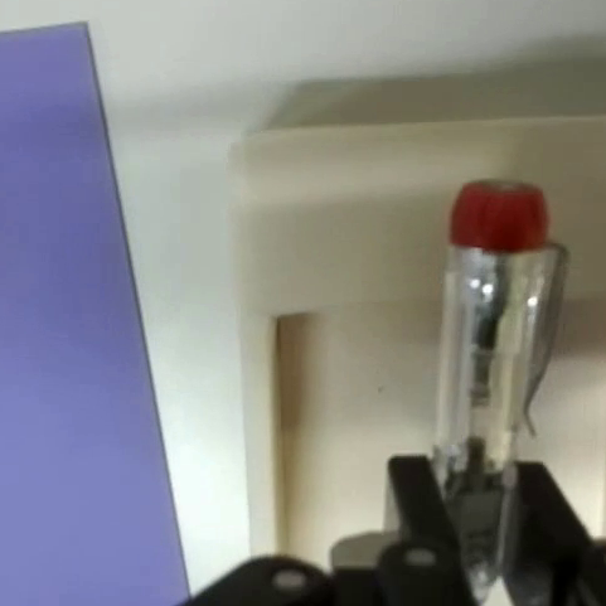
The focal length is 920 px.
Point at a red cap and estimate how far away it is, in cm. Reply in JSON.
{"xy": [499, 208], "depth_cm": 14.6}
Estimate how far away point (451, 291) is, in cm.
15.6
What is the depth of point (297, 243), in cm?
18.7
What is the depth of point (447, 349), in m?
0.158
